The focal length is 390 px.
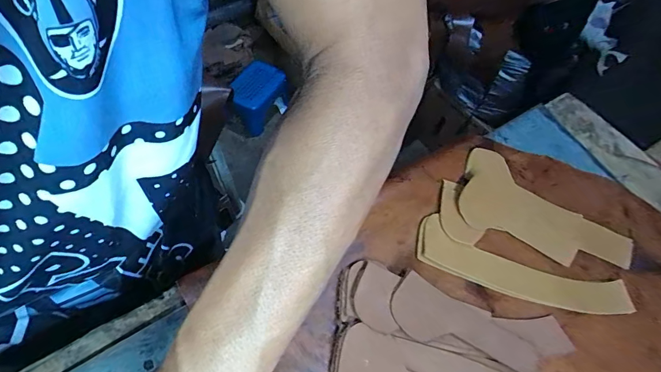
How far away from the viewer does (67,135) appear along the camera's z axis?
18.1cm

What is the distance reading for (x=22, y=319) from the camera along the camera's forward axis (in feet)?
1.160

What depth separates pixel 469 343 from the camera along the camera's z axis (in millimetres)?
377

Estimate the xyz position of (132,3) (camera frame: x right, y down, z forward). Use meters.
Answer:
(-0.086, -0.080, 0.159)

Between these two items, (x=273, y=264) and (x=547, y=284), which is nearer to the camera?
(x=273, y=264)

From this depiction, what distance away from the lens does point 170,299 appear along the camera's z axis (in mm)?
347

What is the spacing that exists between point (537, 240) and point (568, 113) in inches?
9.00

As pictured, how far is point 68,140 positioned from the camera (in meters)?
0.183

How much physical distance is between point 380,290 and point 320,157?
0.722ft

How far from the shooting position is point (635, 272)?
0.461m

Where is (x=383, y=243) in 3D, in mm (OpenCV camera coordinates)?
(53, 59, 414)

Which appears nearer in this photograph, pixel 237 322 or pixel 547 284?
pixel 237 322

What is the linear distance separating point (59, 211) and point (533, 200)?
466 millimetres

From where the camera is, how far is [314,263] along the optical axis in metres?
0.200

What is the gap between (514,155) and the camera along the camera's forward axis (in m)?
0.493

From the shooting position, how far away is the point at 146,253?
1.304ft

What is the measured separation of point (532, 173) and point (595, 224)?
0.271ft

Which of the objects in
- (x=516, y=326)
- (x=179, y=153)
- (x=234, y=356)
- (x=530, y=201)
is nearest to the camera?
(x=234, y=356)

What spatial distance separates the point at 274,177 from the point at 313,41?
2.77 inches

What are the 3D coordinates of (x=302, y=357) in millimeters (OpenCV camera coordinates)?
(-25, 148, 347)

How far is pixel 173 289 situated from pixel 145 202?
110mm

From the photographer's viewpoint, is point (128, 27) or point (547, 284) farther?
point (547, 284)

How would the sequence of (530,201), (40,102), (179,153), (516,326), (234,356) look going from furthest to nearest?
(530,201) → (516,326) → (179,153) → (234,356) → (40,102)
